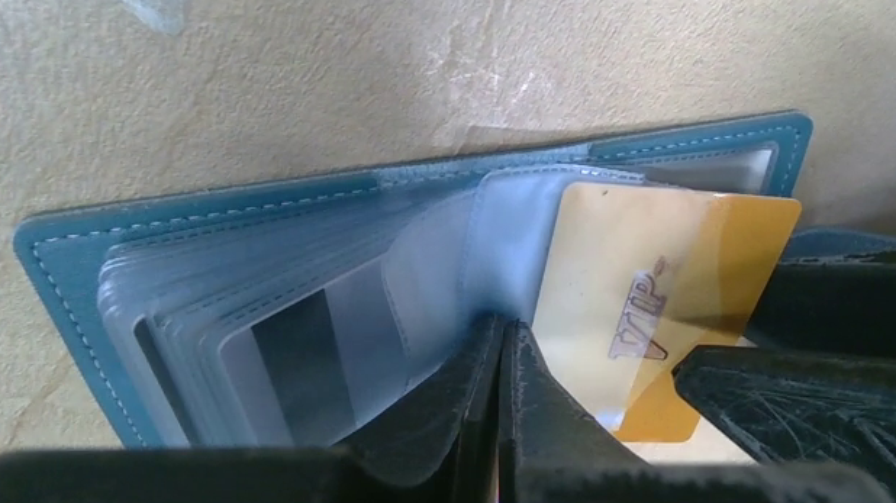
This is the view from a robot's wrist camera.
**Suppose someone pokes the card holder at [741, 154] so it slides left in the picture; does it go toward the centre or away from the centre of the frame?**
Toward the centre.

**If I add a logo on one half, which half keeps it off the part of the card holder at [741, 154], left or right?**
Left.

